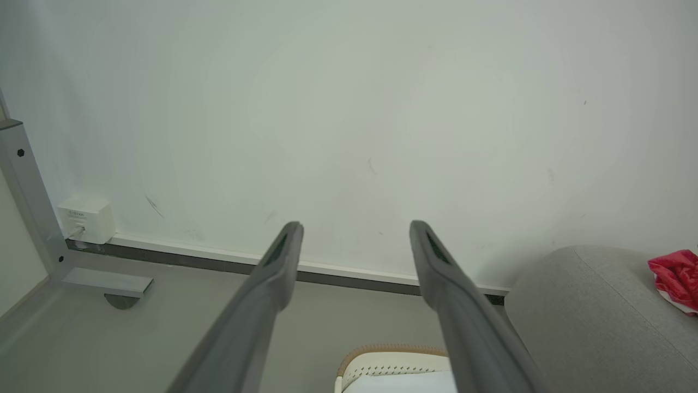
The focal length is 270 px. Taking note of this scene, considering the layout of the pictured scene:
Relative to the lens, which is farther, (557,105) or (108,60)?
(557,105)

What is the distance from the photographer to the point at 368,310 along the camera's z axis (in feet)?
2.334

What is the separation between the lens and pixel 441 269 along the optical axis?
81 millimetres

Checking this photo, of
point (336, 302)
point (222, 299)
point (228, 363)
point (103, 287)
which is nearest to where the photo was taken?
point (228, 363)

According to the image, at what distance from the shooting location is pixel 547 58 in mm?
488

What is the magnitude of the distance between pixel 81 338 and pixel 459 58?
35.78 inches

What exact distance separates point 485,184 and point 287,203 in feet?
1.536

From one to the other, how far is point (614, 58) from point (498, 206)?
0.368 m

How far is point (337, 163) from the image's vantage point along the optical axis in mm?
580

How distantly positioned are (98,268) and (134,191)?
227mm

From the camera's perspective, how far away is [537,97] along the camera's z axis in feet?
1.723

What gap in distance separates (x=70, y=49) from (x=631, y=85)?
1.096 m

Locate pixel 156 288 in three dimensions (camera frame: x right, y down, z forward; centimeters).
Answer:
(-46.3, 19.3, 62.5)

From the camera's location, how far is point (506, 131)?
558 millimetres

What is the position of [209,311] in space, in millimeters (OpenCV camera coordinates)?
(-321, 239, 603)

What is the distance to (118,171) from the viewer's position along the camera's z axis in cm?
56.6

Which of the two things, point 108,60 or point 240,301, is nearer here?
point 240,301

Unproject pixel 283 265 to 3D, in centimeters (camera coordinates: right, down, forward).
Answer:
(-2.1, 1.8, 8.6)

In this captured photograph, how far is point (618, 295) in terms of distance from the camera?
1.482ft

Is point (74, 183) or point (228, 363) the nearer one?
point (228, 363)

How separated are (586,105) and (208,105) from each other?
0.773m

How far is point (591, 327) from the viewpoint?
18.04 inches

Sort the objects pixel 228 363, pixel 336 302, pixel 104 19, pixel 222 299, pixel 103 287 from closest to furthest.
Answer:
pixel 228 363, pixel 104 19, pixel 103 287, pixel 222 299, pixel 336 302
